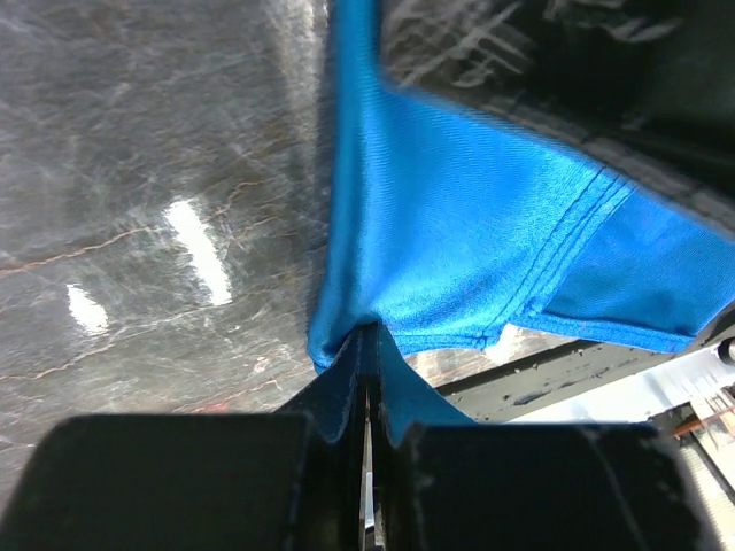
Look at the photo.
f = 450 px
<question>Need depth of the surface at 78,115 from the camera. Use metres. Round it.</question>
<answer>0.07 metres</answer>
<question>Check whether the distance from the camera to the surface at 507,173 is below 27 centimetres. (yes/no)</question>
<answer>Yes</answer>
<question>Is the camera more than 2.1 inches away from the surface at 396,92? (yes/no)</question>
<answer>Yes</answer>
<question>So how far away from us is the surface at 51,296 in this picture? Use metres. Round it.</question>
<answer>0.09 metres</answer>
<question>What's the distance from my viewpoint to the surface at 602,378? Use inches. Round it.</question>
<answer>14 inches</answer>
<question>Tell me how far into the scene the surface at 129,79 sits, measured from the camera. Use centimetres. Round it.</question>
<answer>7 centimetres</answer>
